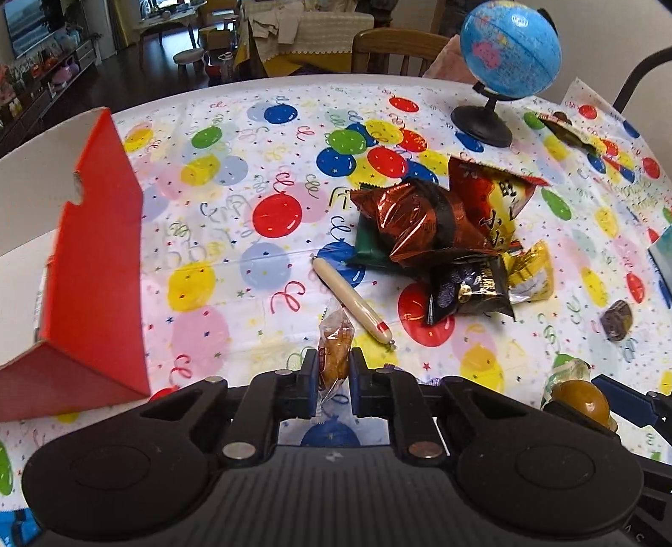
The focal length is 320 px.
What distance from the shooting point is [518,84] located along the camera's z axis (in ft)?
0.922

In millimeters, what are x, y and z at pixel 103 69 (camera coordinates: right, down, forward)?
(-2690, -2399, 2357)

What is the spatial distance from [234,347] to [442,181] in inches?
10.07

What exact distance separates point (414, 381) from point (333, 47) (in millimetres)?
1926

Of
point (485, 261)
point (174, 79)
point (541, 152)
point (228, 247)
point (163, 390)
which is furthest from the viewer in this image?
point (174, 79)

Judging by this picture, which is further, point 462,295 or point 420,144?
point 420,144

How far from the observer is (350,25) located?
1.378 metres

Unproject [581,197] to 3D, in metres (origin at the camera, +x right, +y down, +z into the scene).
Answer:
(0.342, -0.107, 0.336)

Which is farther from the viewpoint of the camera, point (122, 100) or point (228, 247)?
point (122, 100)

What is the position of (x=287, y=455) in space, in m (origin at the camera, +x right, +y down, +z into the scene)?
(-0.010, 0.038, 0.058)

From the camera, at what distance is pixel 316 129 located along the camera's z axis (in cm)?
34.2

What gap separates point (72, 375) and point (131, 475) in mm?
112

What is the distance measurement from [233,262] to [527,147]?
0.430 metres

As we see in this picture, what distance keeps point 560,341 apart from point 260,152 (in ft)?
1.120

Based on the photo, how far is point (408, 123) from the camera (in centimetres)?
37.0

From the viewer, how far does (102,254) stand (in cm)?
16.0

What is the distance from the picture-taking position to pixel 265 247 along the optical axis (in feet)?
0.806

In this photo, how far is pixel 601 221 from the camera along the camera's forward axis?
12.41 inches

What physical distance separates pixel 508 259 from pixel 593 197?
250mm

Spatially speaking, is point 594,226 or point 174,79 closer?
point 594,226

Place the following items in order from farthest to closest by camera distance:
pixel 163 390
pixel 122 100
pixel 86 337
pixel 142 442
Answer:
pixel 122 100, pixel 163 390, pixel 86 337, pixel 142 442

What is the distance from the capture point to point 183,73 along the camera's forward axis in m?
2.048

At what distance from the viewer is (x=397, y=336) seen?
0.705ft
